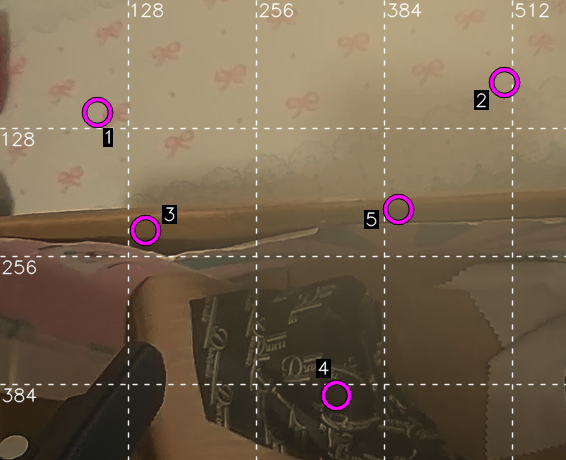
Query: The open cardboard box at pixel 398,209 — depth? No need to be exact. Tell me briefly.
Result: Looks like 0.12 metres.
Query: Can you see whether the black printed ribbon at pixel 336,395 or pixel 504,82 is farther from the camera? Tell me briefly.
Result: My answer is pixel 504,82.
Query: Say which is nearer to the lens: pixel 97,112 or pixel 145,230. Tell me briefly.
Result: Going with pixel 145,230.
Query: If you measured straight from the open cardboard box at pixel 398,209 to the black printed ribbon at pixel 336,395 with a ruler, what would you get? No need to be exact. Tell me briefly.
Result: Best guess: 0.09 metres.
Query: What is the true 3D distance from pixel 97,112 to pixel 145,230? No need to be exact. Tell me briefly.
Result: It comes to 0.14 metres.
